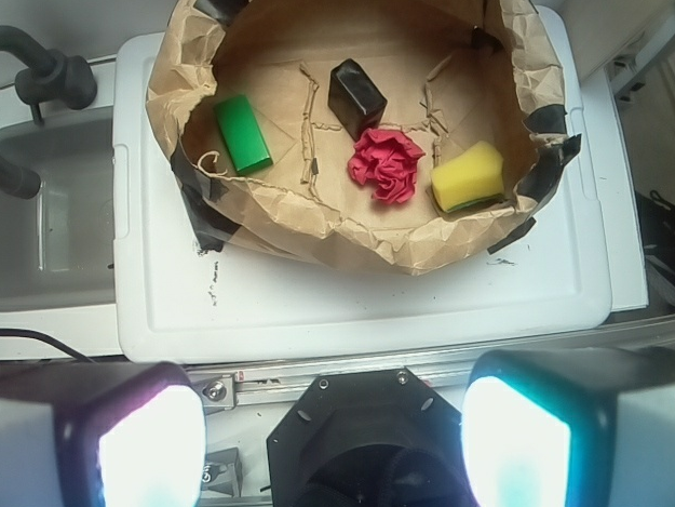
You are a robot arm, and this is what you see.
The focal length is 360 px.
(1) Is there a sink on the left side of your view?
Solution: Yes, a grey one.
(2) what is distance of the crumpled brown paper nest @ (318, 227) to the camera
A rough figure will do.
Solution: ~8 in.
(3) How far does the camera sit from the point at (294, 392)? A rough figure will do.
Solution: ~12 in.
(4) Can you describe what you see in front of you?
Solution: A crumpled brown paper container with black tape on its rim sits on a white plastic surface, holding a few small colourful items. There is a grey sink with a dark tap on the left, and parts of a gripper with two bright glowing areas show at the bottom.
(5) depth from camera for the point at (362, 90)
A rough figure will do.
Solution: ~11 in.
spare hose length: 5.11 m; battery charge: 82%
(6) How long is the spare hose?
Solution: The spare hose is 5.11 m long.
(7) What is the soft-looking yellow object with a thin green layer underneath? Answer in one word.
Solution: Sponge
